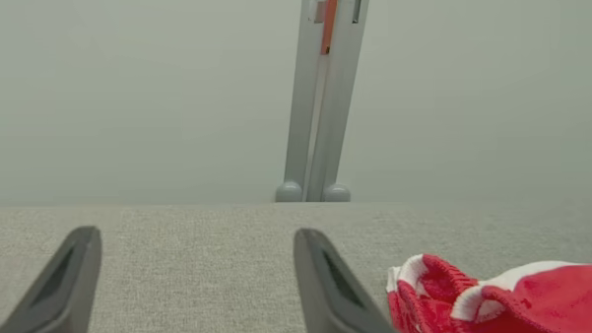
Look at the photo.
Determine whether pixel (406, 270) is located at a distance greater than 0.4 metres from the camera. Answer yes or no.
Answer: No.
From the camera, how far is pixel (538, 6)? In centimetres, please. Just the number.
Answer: 69.3
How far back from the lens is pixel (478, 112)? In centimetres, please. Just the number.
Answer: 73.8
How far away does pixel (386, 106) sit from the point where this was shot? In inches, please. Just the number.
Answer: 27.8
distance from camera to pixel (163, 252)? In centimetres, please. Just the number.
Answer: 31.7
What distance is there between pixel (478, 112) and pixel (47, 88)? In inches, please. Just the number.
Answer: 22.9
